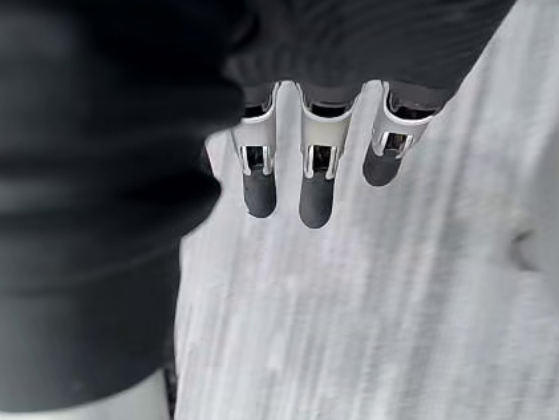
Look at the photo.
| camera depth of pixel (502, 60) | 51 cm |
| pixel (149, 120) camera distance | 5 cm |
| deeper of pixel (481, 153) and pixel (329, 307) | pixel (329, 307) |
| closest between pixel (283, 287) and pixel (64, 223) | pixel (64, 223) |
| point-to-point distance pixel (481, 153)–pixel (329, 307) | 31 cm |
